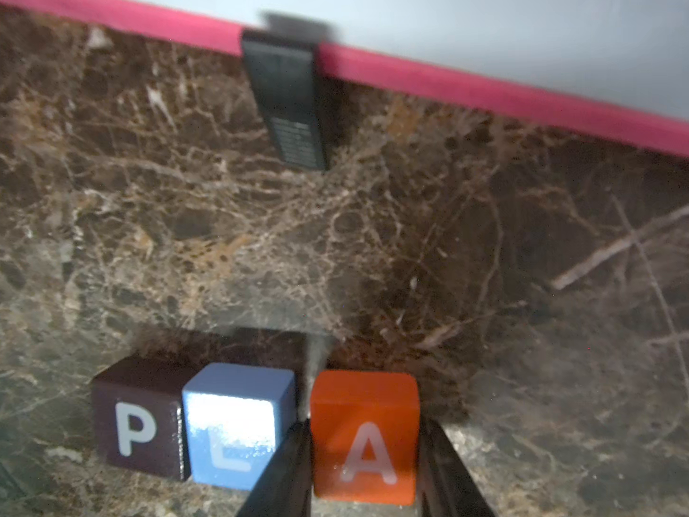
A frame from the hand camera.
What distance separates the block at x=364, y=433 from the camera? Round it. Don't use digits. Eight centimetres
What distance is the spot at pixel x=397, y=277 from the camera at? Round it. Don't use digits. Nine centimetres
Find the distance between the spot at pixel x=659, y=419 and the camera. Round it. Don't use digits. Nine centimetres
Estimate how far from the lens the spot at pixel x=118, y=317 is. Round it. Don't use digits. Eleven centimetres
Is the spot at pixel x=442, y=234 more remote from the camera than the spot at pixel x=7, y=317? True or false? False
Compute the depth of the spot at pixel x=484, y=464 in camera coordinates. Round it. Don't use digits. Ten centimetres
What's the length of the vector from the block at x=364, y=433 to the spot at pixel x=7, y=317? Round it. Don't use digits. Thirteen centimetres
